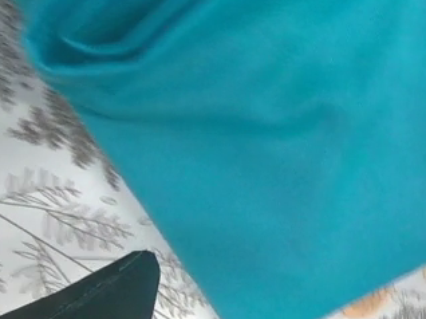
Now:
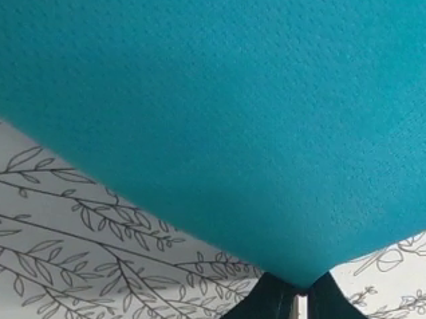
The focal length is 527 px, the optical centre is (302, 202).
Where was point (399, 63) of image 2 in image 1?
[322, 237]
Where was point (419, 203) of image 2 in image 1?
[323, 307]
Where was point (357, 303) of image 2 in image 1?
out of view
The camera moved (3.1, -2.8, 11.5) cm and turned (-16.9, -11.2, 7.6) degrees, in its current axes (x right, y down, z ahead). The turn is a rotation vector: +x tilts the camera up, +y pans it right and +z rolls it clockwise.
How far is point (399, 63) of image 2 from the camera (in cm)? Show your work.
Match in image 1: (322, 237)
Lens distortion: small
Without the rotation = (322, 237) rotated by (16.9, 11.2, -7.6) degrees = (424, 68)
Shift in x = 424 - 399 = 25 px
Pixels from centre = 424 - 302 = 122 px
Depth = (focal length * move right - pixels from centre * move ahead) / shift = (527 * 3.1 - 122 * 11.5) / 25 = (1633.7 - 1403) / 25 = 230.7 / 25 = 9.2 cm
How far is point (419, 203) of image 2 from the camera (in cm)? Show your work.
Match in image 1: (323, 307)
Lens distortion: small
Without the rotation = (323, 307) rotated by (16.9, 11.2, -7.6) degrees = (431, 140)
Shift in y = 140 - 203 = -63 px
Pixels from centre = 140 - 202 = -62 px
Depth = (focal length * move down - pixels from centre * move ahead) / shift = (527 * (-2.8) - (-62) * 11.5) / (-63) = (-1475.6 - (-713)) / (-63) = -762.6 / (-63) = 12.1 cm
